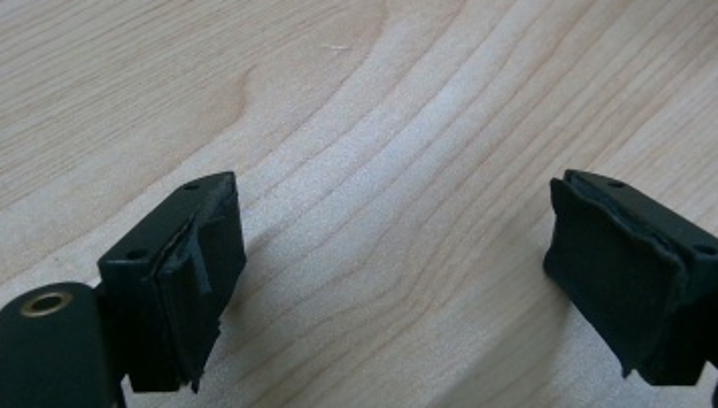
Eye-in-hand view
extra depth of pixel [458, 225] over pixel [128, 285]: 2 inches
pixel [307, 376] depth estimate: 4 inches
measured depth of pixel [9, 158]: 5 inches
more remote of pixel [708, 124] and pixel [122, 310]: Pixel [708, 124]
